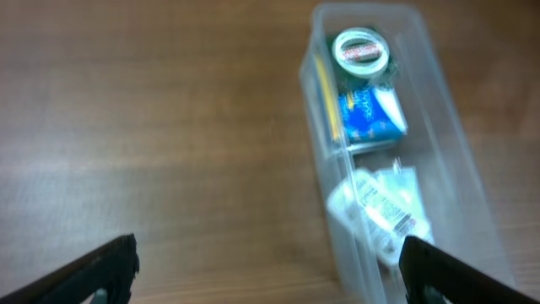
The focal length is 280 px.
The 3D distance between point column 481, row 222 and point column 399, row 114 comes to twenty centimetres.
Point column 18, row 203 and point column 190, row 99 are twenty-one centimetres apart.
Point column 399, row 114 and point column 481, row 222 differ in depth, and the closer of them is point column 399, row 114.
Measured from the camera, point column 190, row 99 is thirty-four centimetres away.
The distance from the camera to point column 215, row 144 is thirty-three centimetres.
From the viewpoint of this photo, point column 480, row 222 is thirty-six centimetres away.
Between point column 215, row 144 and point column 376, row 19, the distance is twenty-four centimetres.
